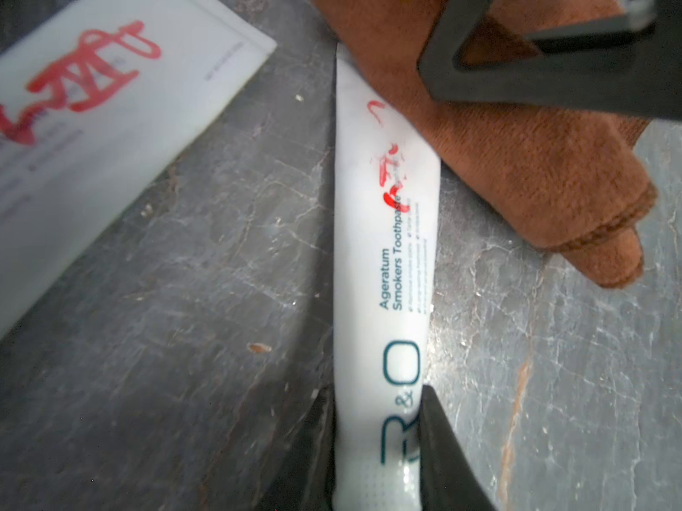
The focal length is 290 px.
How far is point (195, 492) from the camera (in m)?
0.083
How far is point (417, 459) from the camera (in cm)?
8.1
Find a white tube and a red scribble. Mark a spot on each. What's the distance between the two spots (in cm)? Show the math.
White tube: pixel (387, 164), depth ≈ 11.0 cm
Red scribble: pixel (83, 59), depth ≈ 8.6 cm
Difference across the image ≈ 9.6 cm
Depth difference = 11.0 - 8.6 = 2.4 cm
Distance = √(difference across the image² + depth difference²) = √(9.6² + 2.4²) = 9.9 cm
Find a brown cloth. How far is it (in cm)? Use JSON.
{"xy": [549, 164], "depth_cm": 10.3}
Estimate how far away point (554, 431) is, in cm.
13.3
